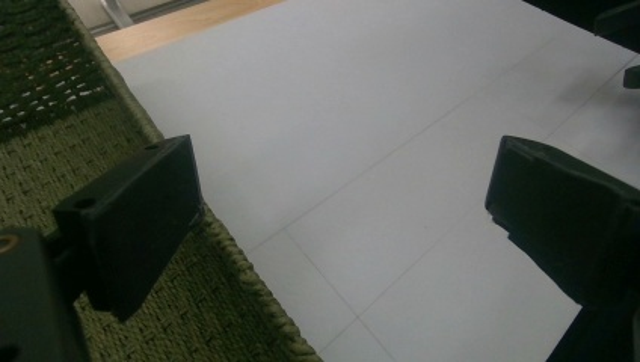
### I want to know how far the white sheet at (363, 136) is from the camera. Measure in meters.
Approximately 0.339 m

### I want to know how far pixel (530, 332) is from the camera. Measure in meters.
Approximately 0.241 m

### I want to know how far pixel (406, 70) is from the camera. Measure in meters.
Approximately 0.404 m

